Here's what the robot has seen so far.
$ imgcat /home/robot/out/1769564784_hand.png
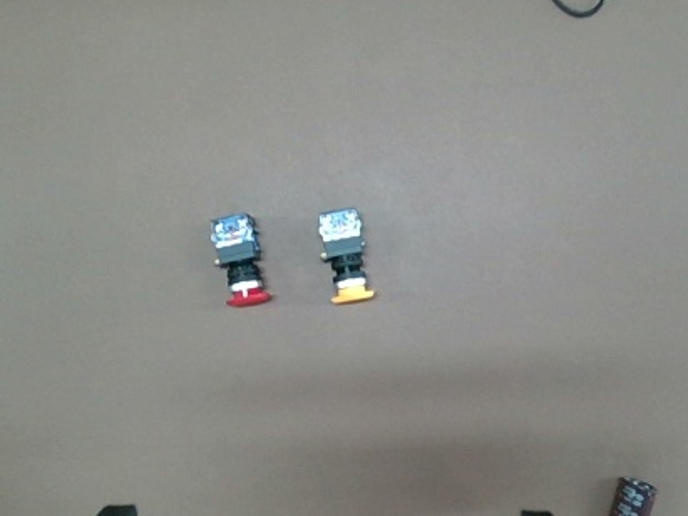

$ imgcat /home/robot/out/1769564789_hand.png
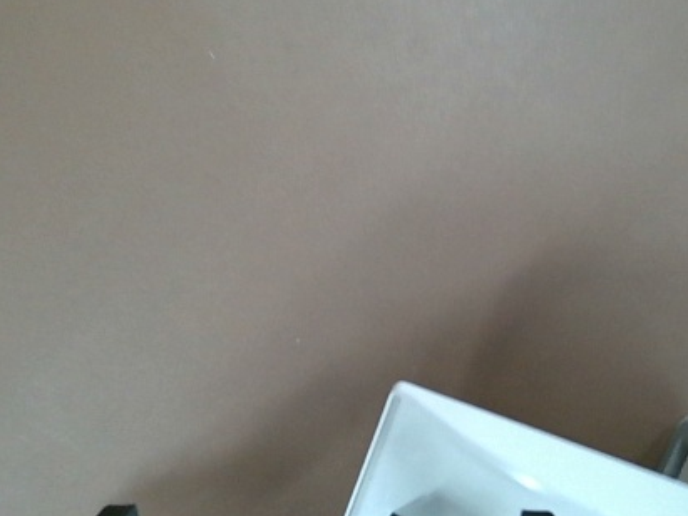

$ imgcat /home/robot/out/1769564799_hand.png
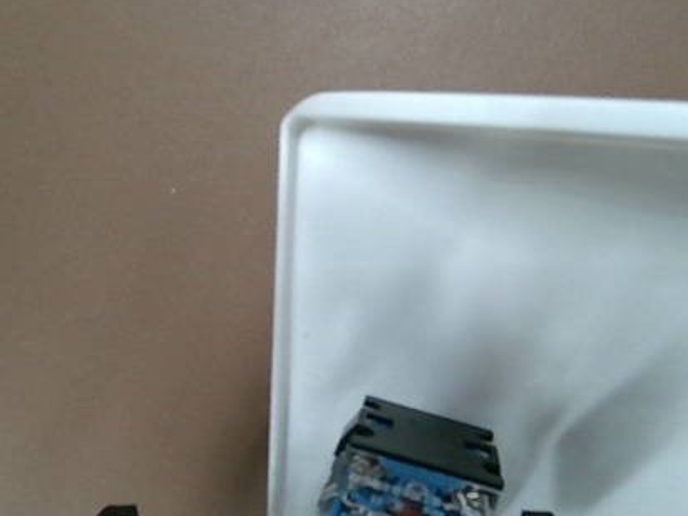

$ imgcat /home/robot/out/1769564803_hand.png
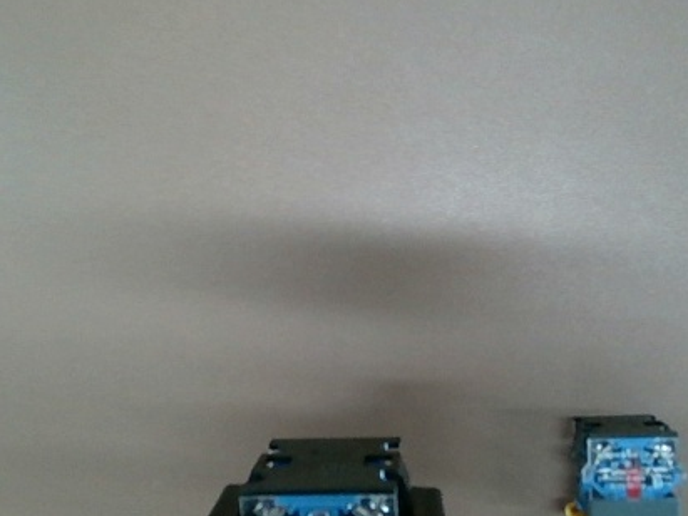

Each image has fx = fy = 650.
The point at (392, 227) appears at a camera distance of 26.3 cm.
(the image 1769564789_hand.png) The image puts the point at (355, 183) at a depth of 36.0 cm.
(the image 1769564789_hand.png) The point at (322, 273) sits 37.4 cm from the camera.
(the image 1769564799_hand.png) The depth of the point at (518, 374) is 21.8 cm.
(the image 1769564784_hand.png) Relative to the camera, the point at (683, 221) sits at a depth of 57.1 cm.
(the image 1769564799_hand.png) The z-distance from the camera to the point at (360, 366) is 22.9 cm.
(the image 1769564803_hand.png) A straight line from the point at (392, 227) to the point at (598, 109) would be 9.2 cm long.
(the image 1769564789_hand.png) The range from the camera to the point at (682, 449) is 34.7 cm.
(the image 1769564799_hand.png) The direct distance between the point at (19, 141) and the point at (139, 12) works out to 6.5 cm.
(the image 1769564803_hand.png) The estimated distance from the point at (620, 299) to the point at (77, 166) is 23.0 cm.
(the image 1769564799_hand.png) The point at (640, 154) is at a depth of 20.3 cm.
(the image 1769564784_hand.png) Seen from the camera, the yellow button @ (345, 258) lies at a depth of 56.7 cm.
